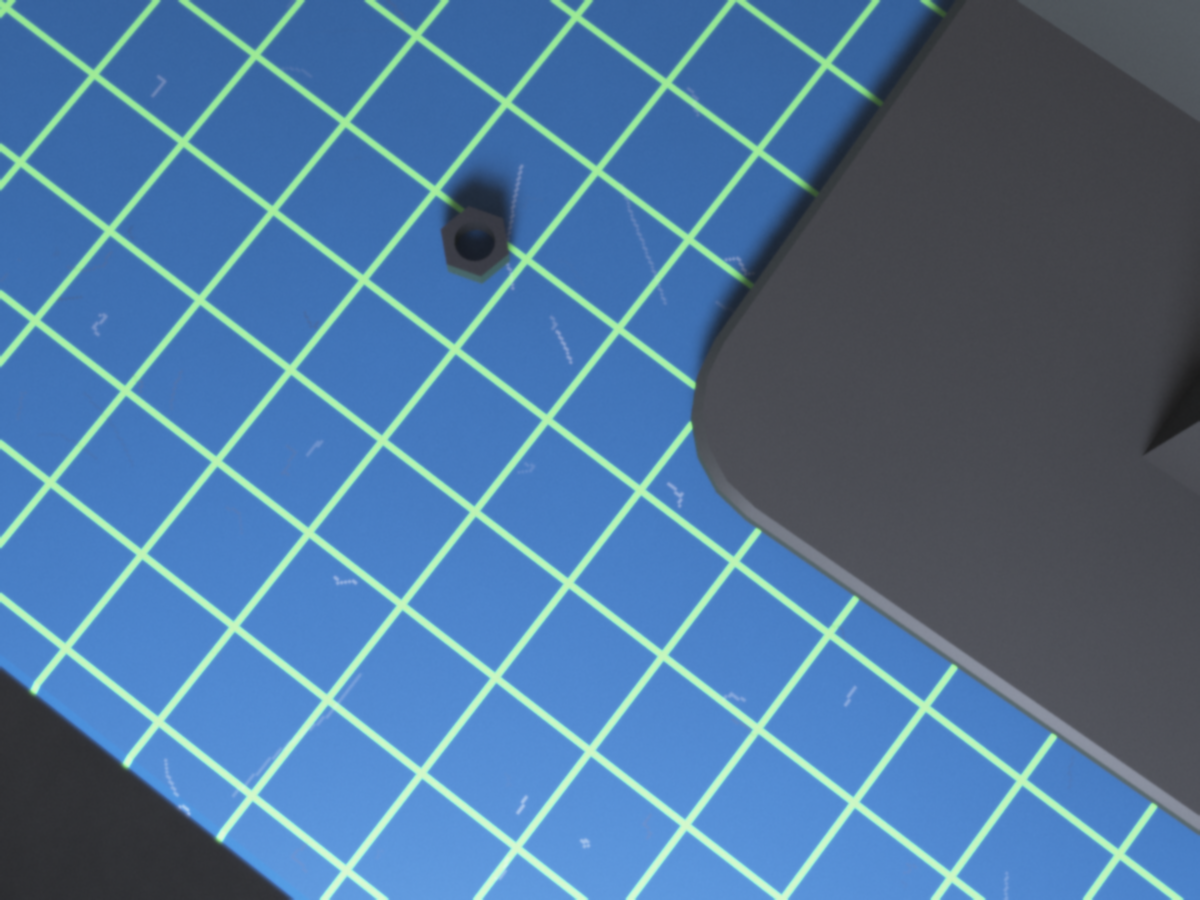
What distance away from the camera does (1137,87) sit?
45.1 centimetres

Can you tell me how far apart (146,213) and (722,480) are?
0.13 meters

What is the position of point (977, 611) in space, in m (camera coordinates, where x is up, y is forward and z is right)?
(-0.032, 0.434, 0.074)

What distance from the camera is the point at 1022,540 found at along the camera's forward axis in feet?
1.43

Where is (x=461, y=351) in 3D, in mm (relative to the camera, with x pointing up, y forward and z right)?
(20, 451, -28)

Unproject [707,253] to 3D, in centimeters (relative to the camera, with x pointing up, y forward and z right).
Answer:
(4.0, 45.5, 2.2)

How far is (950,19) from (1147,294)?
0.07m

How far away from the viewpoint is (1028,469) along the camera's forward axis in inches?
17.27

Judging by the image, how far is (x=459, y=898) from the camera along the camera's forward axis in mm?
434

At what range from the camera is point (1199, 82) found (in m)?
0.35

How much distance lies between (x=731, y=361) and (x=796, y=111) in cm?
5.8

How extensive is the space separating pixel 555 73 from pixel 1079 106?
4.22 inches

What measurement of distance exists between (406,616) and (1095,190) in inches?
6.41

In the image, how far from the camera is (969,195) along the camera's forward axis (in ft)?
1.47

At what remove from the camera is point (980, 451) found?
1.440 ft

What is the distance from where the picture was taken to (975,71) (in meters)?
0.45

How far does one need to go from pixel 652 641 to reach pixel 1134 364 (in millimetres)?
111

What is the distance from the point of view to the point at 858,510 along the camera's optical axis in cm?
43.7
